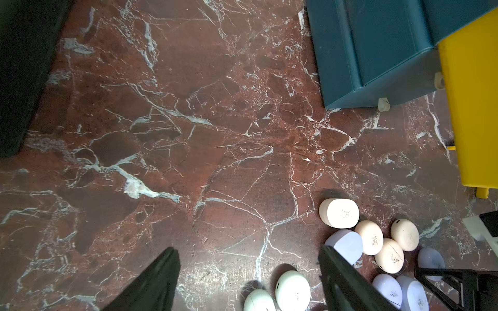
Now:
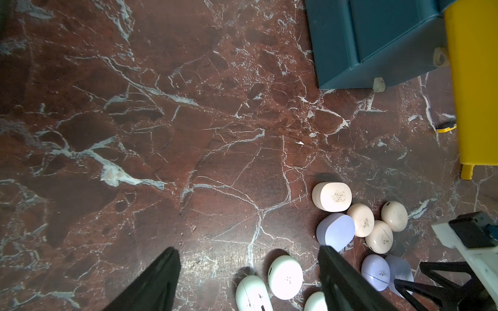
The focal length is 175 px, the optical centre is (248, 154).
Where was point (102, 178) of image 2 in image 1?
[125, 191]
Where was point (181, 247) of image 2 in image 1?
[193, 258]
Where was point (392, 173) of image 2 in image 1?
[401, 190]
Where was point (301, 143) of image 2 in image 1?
[308, 160]
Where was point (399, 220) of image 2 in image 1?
[410, 239]
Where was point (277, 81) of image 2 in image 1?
[285, 102]
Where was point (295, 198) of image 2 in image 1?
[302, 213]
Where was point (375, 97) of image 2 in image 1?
[381, 115]
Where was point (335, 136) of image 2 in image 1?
[342, 154]
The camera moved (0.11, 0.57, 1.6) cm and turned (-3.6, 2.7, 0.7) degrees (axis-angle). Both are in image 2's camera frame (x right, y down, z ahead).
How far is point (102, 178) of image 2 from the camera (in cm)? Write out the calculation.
Same point in image 1: (125, 191)
Lens distortion: small
Without the rotation = (125, 191) rotated by (3.6, -2.7, -0.7) degrees = (114, 182)
Parallax in x = 114 - 102 = 12 px
Pixels from centre = 114 - 248 = -134 px
Depth = (focal length * move right - pixels from centre * move ahead) / parallax = (175 * 0.11 - (-134) * 1.6) / 12 = (19.25 - (-214.4)) / 12 = 233.65 / 12 = 19.5 cm
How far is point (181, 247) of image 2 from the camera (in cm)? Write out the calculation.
Same point in image 1: (193, 258)
Lens distortion: small, but non-square pixels can throw off triangulation
Depth ≈ 21.1 cm
